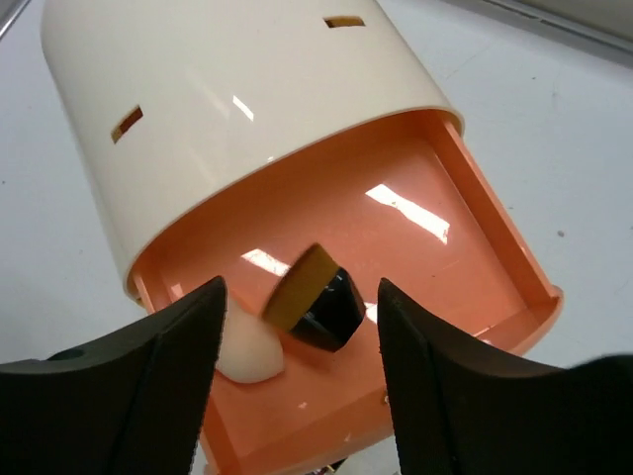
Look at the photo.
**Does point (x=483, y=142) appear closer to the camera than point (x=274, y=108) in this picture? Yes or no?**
No

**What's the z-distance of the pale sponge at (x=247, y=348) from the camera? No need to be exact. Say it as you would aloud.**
Nineteen centimetres

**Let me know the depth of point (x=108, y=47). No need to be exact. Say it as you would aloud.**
Nineteen centimetres

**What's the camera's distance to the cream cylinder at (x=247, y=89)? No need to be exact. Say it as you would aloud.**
Seventeen centimetres

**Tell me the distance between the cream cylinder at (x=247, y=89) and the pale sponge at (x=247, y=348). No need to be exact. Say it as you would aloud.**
Twelve centimetres

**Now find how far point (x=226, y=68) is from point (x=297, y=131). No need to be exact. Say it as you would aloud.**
Five centimetres

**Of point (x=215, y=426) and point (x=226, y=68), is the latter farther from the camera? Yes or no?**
No

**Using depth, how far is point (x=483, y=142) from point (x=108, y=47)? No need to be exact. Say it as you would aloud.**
Thirty-seven centimetres

